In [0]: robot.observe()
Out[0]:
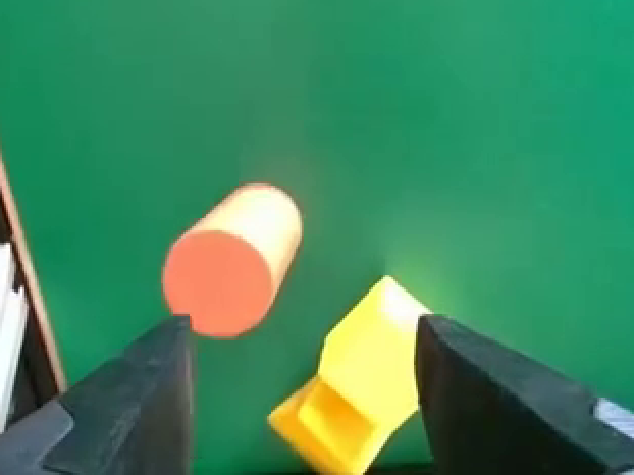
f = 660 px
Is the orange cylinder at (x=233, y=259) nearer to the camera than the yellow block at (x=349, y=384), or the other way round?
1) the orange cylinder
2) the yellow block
1) the orange cylinder
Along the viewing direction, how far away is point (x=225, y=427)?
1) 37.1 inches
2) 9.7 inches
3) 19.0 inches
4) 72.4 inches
2) 9.7 inches
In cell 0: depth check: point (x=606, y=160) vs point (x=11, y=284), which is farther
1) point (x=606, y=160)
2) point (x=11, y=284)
2) point (x=11, y=284)
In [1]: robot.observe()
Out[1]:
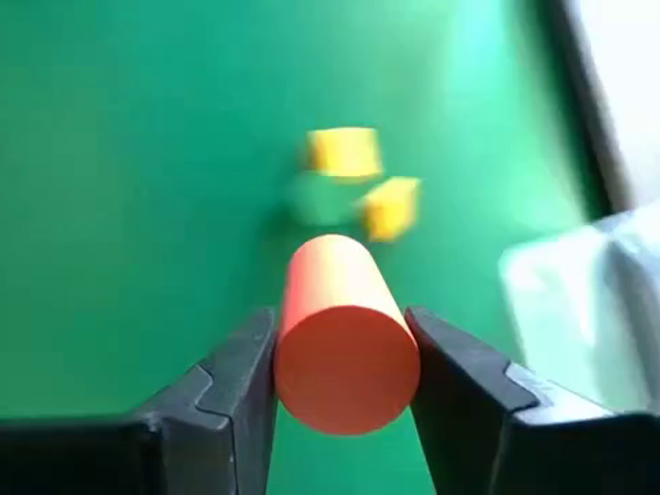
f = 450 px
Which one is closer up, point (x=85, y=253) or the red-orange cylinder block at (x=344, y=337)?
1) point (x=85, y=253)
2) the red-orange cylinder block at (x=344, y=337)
2) the red-orange cylinder block at (x=344, y=337)
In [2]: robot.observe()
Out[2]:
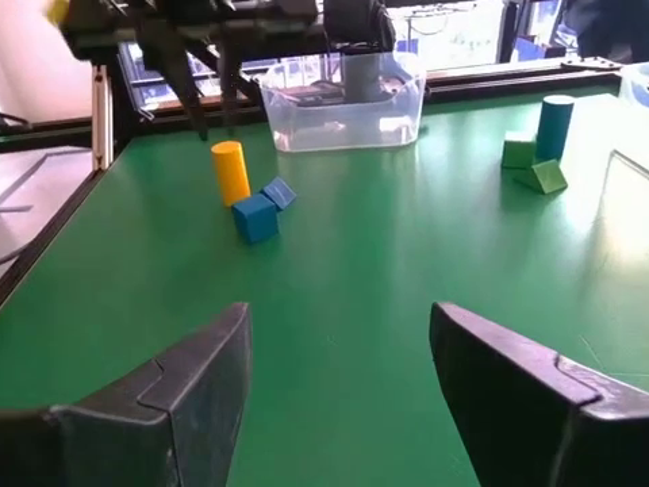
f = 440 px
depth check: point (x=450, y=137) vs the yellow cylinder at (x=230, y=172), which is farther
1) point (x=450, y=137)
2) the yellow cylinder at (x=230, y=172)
1) point (x=450, y=137)
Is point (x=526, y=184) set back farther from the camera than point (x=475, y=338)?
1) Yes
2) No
1) Yes
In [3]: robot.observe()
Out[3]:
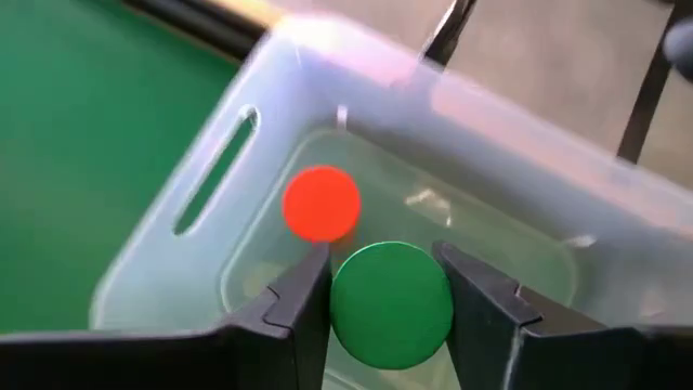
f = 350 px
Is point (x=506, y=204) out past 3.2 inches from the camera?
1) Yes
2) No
1) Yes
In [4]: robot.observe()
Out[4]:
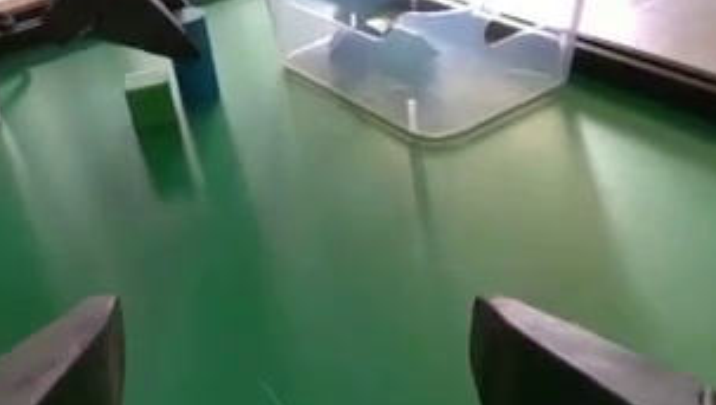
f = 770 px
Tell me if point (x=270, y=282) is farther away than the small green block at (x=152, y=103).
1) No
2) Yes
1) No
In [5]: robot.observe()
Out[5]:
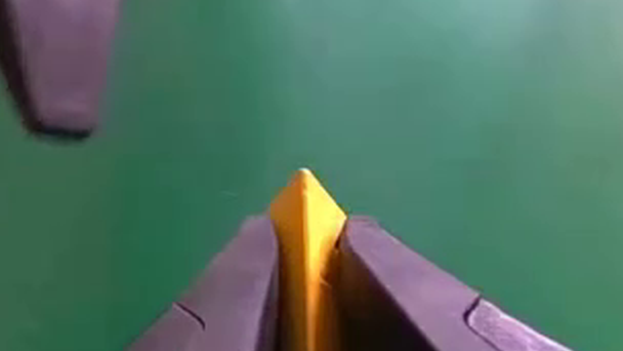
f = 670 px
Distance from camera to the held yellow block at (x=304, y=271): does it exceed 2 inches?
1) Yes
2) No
1) Yes
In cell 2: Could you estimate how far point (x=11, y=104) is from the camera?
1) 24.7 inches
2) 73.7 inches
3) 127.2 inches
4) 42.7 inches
3) 127.2 inches
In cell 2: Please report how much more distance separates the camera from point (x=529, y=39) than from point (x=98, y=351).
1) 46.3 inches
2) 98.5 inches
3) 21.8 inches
2) 98.5 inches
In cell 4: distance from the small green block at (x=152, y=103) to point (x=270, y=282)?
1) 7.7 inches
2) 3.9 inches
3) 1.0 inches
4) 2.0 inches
1) 7.7 inches
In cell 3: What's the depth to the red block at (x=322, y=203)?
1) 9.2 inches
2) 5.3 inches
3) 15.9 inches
2) 5.3 inches
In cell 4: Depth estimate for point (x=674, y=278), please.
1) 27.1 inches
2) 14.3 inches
2) 14.3 inches
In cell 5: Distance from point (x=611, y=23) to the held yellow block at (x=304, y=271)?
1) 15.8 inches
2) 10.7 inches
2) 10.7 inches
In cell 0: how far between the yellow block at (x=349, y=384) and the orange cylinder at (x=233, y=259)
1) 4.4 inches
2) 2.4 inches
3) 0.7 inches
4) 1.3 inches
2) 2.4 inches
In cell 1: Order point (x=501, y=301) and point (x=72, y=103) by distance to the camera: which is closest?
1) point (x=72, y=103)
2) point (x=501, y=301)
1) point (x=72, y=103)
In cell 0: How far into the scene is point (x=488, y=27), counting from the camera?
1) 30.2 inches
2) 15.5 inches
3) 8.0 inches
3) 8.0 inches
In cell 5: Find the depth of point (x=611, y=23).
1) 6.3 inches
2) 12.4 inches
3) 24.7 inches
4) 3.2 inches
2) 12.4 inches
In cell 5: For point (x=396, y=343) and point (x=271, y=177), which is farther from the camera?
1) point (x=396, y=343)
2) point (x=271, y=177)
2) point (x=271, y=177)
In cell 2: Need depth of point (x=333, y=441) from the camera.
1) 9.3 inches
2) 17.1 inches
1) 9.3 inches
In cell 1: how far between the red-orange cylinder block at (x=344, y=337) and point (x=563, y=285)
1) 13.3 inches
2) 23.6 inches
1) 13.3 inches
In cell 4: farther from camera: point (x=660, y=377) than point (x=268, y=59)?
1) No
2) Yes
1) No
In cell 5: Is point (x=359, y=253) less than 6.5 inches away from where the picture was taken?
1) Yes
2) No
1) Yes
